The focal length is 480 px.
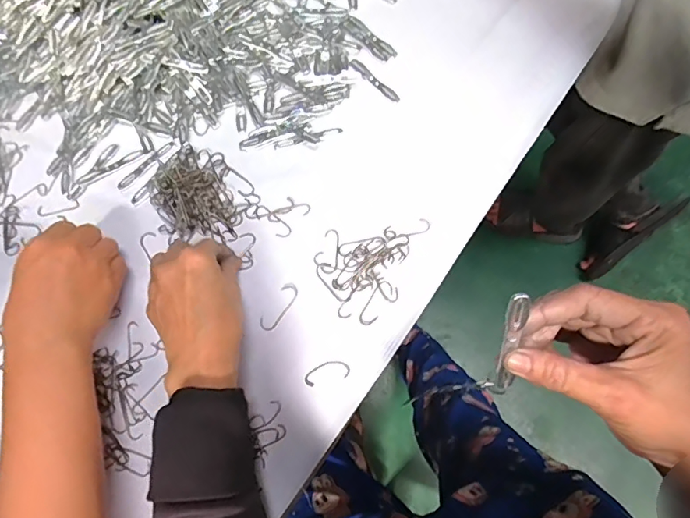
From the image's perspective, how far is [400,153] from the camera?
481 mm

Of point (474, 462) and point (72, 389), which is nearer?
point (72, 389)

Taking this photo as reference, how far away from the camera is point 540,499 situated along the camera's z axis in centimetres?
49.6

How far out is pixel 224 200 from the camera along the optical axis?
0.47 meters

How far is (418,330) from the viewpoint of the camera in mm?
1047

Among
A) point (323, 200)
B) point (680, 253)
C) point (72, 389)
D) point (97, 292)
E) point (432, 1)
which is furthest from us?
point (680, 253)

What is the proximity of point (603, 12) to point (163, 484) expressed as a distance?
0.59 m

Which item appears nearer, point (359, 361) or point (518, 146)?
point (359, 361)

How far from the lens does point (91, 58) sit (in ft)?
1.63

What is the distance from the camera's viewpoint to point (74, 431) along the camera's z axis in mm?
324

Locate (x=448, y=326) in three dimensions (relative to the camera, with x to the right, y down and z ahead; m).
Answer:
(0.251, 0.163, 1.172)

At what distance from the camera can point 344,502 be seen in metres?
0.54

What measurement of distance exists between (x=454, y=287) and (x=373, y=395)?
33.0 cm

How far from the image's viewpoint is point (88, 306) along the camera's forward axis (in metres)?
0.38

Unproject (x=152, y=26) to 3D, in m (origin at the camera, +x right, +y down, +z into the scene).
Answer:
(-0.198, -0.240, 0.500)

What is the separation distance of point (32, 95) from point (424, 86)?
40.6cm

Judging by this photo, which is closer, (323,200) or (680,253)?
(323,200)

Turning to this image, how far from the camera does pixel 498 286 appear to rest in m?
1.22

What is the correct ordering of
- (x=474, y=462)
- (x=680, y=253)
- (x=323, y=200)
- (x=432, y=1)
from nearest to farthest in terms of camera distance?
(x=323, y=200)
(x=432, y=1)
(x=474, y=462)
(x=680, y=253)

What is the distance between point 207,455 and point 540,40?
0.50m

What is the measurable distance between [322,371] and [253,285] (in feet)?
0.33

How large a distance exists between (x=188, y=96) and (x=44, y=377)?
30.2cm

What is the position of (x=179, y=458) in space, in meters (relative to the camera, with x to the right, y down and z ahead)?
(-0.106, 0.128, 0.312)
